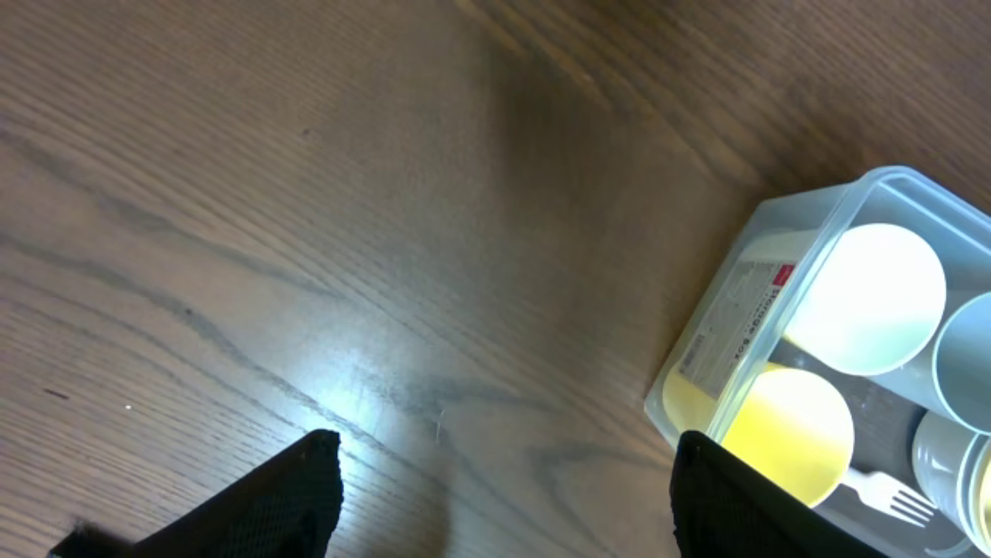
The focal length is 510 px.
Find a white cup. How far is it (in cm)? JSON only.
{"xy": [869, 312], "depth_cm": 24.6}
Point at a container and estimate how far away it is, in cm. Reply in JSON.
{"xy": [728, 343], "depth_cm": 26.3}
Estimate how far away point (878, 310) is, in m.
0.246
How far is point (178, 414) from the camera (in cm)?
30.3
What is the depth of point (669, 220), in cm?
32.0
